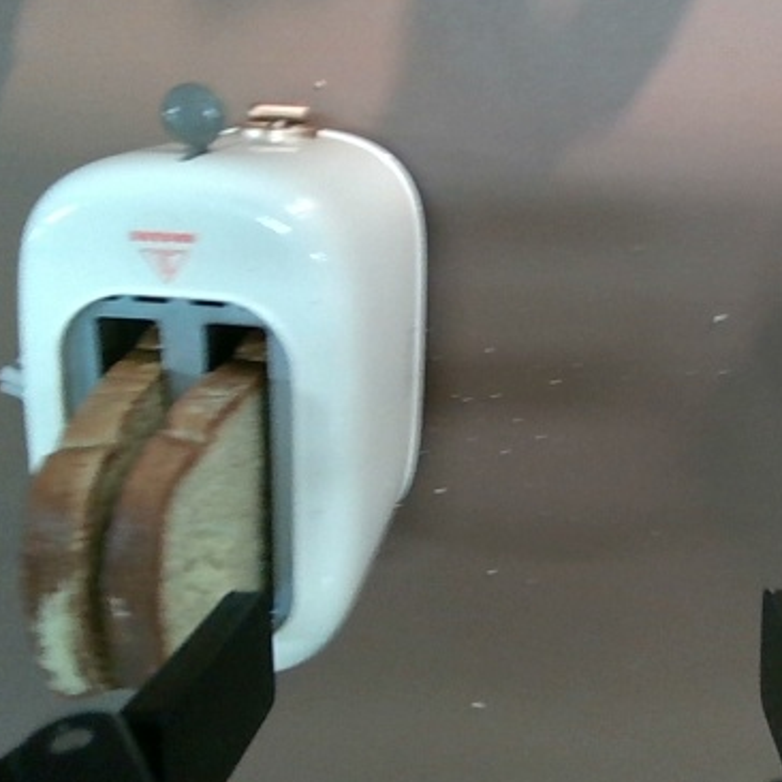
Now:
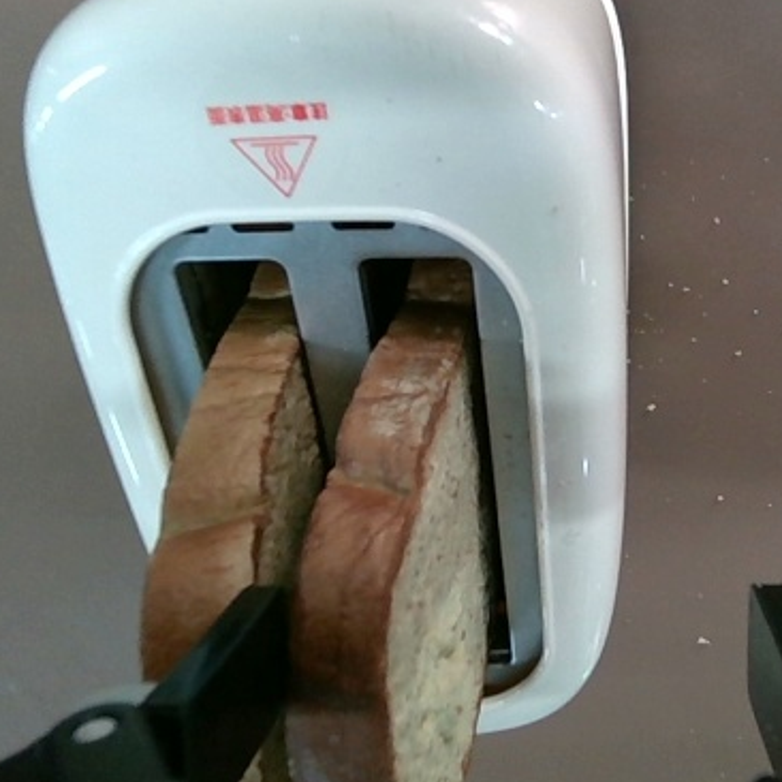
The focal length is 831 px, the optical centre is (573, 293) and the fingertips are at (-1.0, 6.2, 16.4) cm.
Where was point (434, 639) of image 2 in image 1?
[205, 547]
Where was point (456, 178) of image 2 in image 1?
[262, 281]
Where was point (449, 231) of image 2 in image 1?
[255, 310]
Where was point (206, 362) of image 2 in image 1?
[102, 374]
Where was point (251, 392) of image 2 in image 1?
[125, 389]
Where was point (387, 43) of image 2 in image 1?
[232, 208]
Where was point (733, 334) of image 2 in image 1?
[500, 436]
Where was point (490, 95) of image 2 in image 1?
[284, 239]
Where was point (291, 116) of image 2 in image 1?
[174, 240]
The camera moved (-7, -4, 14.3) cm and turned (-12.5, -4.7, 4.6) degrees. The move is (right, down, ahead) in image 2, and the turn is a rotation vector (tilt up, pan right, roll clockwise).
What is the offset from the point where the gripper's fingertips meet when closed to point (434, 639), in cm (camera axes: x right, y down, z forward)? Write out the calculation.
Same point in image 1: (205, 547)
Lens distortion: small
With the camera's turn undone = (205, 547) rotated by (12.5, 4.7, -4.6) degrees = (311, 377)
Disparity in y = 377 - 639 = -262 px
Pixels from centre = 377 - 293 = 84 px
Depth = (focal length × move down - pixels from centre × move ahead) / disparity = (831 × (-4) - 84 × 14.3) / (-262) = (-3324 - 1201.2) / (-262) = -4525.2 / (-262) = 17.3 cm
Right of the camera = (x - centre x) × depth / focal length = (434 - 573) × 17.3 / 831 = -2.9 cm
Down from the camera = (y - centre y) × depth / focal length = (639 - 293) × 17.3 / 831 = 7.2 cm
From the fingertips = (right, down, depth) - fingertips = (-2.9, 7.2, 17.3) - (-1.0, 6.2, 16.4) = (-1.9, 1.0, 0.9) cm
Is that point where the fingertips would close? maybe
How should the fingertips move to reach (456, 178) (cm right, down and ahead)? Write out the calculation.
Same point in image 1: (262, 281)
Lens distortion: small
With the camera's turn undone = (262, 281) rotated by (12.5, 4.7, -4.6) degrees = (324, 122)
Disparity in x = 324 - 456 = -132 px
Pixels from centre = 324 - 573 = -249 px
Depth = (focal length × move right - pixels from centre × move ahead) / disparity = (831 × (-7) - (-249) × 14.3) / (-132) = (-5817 - (-3560.7)) / (-132) = -2256.3 / (-132) = 17.1 cm
Right of the camera = (x - centre x) × depth / focal length = (456 - 573) × 17.1 / 831 = -2.4 cm
Down from the camera = (y - centre y) × depth / focal length = (178 - 293) × 17.1 / 831 = -2.4 cm
From the fingertips = (right, down, depth) - fingertips = (-2.4, -2.4, 17.1) - (-1.0, 6.2, 16.4) = (-1.4, -8.6, 0.7) cm
Is that point where the fingertips would close? no
